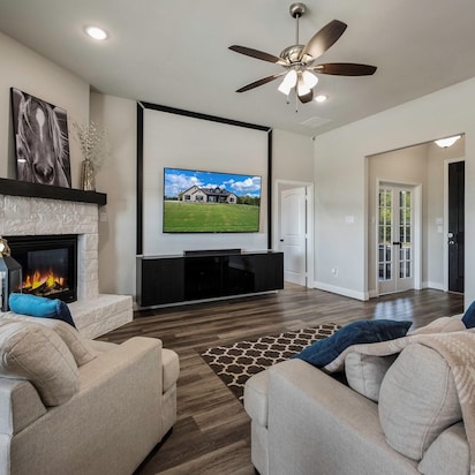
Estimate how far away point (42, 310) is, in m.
1.36
